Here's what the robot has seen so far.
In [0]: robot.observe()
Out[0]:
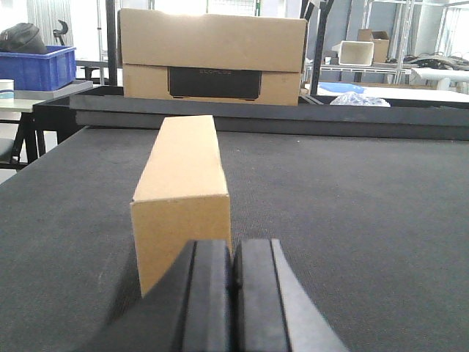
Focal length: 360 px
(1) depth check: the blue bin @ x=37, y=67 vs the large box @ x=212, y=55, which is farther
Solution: the blue bin
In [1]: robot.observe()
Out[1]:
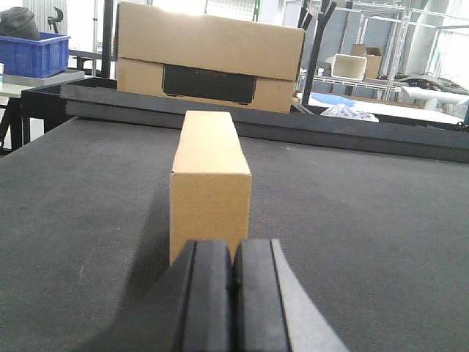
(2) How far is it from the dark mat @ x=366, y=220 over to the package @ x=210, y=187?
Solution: roughly 392 mm
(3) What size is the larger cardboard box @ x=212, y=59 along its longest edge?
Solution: roughly 475 mm
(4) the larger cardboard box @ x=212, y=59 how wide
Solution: roughly 213 mm
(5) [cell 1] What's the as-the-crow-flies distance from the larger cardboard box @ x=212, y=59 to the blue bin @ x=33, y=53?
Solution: roughly 959 mm
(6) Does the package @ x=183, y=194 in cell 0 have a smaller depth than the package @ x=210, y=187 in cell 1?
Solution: yes
